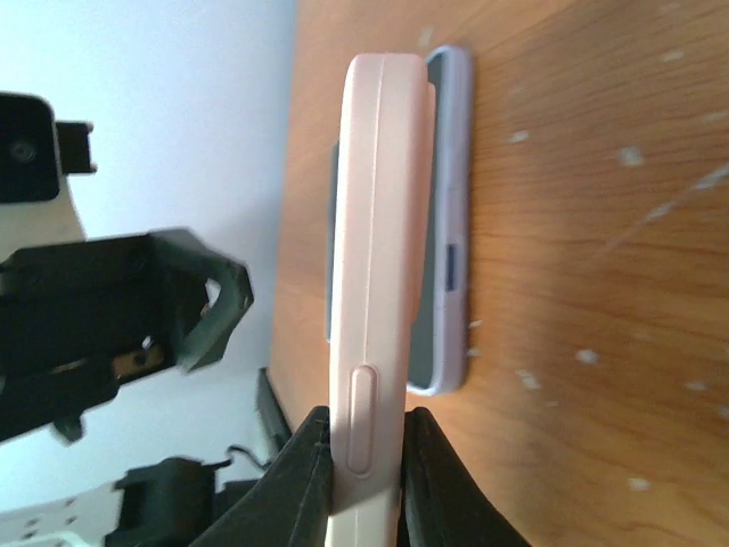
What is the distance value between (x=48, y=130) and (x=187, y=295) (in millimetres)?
86

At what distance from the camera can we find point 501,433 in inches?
6.22

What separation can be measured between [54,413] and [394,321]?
0.556 ft

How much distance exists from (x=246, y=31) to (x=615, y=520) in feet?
2.409

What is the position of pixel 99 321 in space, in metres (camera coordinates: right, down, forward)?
(-0.115, 0.022, 0.193)

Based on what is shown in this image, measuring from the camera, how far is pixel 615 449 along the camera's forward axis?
115 mm

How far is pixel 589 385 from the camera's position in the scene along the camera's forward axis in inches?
4.90

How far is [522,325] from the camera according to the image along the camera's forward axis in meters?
0.152

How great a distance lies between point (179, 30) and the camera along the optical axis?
63.4 cm

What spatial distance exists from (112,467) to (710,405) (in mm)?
798

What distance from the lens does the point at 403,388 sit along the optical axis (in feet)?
0.227

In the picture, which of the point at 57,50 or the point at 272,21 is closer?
the point at 57,50

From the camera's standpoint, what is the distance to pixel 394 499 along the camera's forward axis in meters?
0.071

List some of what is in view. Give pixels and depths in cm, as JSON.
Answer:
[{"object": "lilac case", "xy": [451, 228], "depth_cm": 17.9}, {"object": "pink case", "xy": [377, 205], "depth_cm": 6.5}]

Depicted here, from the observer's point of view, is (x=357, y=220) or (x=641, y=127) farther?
(x=641, y=127)

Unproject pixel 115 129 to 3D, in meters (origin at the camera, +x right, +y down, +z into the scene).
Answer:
(-0.350, -0.200, 0.623)

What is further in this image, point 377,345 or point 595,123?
point 595,123

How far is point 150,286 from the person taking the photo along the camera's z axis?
0.209m
